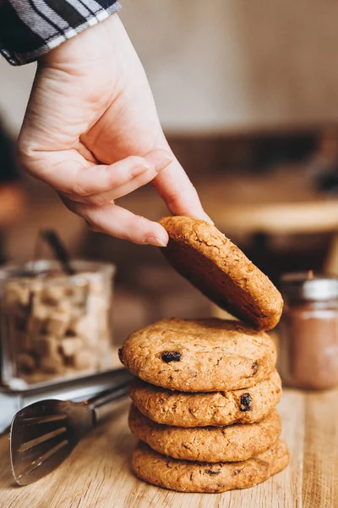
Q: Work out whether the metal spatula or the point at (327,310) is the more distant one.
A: point at (327,310)
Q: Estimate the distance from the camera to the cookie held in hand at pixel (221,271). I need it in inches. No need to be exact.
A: 17
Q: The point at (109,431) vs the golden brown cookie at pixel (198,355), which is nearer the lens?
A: golden brown cookie at pixel (198,355)
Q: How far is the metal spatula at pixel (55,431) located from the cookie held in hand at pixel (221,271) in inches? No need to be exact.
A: 5
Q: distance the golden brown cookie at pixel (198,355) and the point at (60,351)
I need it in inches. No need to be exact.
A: 8
